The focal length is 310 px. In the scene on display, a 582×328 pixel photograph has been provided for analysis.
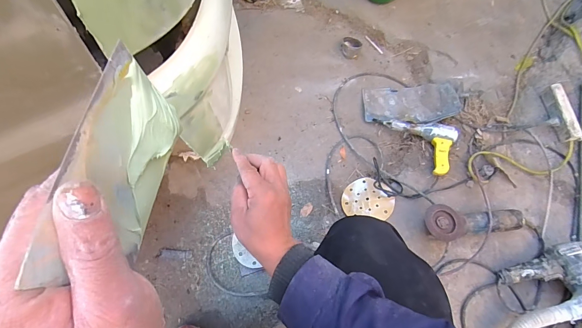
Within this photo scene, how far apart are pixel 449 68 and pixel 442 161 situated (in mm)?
404

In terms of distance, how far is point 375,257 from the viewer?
1.580ft

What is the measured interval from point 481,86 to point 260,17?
0.805m

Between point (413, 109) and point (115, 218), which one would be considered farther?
point (413, 109)

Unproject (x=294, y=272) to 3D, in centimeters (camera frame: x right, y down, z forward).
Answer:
(0.4, 13.8, 39.5)

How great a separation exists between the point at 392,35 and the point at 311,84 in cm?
37.6

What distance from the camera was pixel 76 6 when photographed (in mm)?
221

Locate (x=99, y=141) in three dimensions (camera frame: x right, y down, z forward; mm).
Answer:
(-107, -13, 172)

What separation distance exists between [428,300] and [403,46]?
0.933m

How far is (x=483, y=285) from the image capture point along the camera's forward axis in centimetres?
77.2

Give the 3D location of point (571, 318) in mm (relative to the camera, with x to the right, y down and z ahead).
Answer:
(605, 333, 670)

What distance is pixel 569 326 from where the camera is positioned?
0.717m

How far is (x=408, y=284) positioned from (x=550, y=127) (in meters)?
0.824

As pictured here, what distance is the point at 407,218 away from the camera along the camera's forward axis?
841 millimetres

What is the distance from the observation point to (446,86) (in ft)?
3.259

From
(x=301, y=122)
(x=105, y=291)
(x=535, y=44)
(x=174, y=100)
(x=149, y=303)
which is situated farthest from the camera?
(x=535, y=44)

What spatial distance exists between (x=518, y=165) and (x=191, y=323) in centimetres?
100.0

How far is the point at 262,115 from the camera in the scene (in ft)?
3.214

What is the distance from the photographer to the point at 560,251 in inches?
29.36

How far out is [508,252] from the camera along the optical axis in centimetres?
81.0

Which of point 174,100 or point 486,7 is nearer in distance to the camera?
point 174,100

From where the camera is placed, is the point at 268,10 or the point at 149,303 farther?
the point at 268,10

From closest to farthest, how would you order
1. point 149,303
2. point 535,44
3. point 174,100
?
1. point 149,303
2. point 174,100
3. point 535,44
